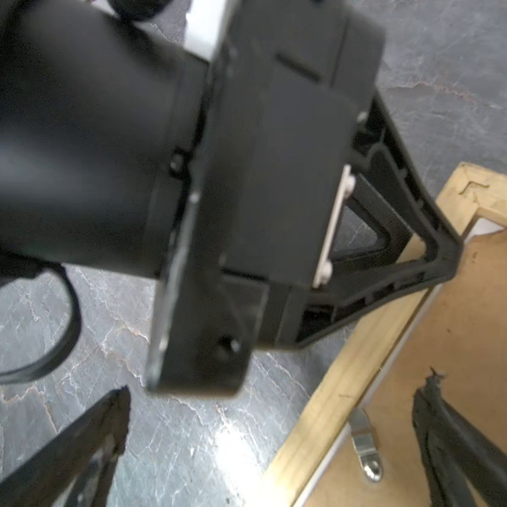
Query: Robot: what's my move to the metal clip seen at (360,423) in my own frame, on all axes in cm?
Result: right: 3.7, down: 2.1, forward: 0.8
